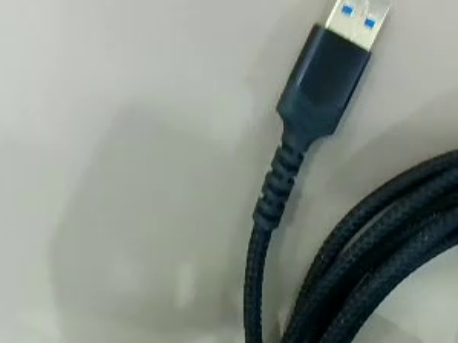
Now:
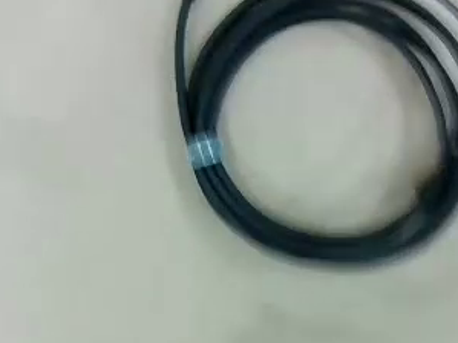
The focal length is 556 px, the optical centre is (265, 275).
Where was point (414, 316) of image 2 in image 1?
out of view
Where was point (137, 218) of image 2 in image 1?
out of view
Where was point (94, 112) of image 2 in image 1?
out of view
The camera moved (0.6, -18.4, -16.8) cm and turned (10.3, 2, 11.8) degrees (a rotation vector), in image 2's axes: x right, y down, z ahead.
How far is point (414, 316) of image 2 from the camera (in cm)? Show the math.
Same point in image 1: out of view, so can't triangulate
Depth by eye ≈ 27.6 cm
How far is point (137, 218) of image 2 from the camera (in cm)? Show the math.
Same point in image 1: out of view, so can't triangulate
Depth by eye ≈ 24.7 cm
